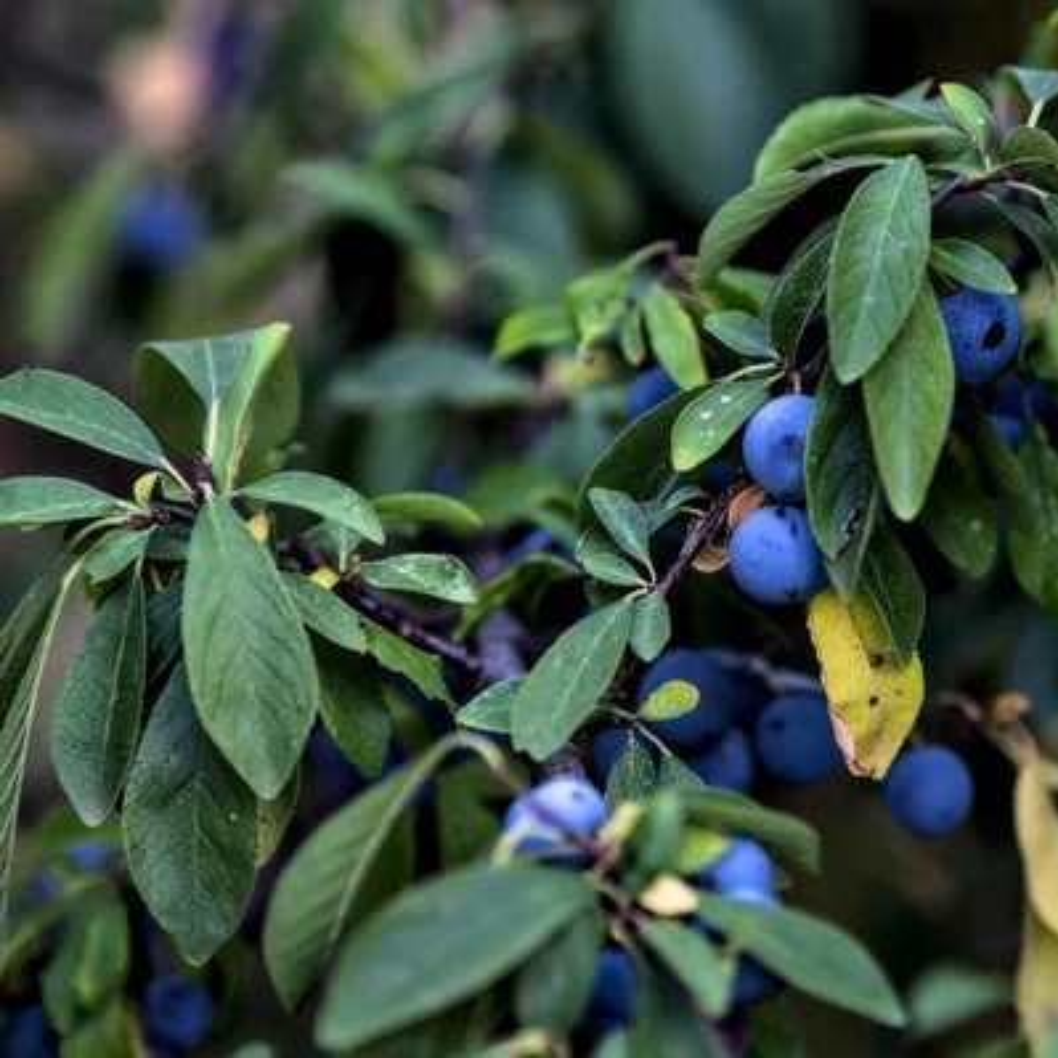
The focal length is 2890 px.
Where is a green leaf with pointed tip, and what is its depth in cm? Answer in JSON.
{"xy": [245, 650], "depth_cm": 35.7}
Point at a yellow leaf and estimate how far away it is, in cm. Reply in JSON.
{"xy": [863, 682], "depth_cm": 38.2}
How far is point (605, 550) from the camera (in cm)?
38.0
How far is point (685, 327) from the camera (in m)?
0.423
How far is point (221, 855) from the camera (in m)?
0.375
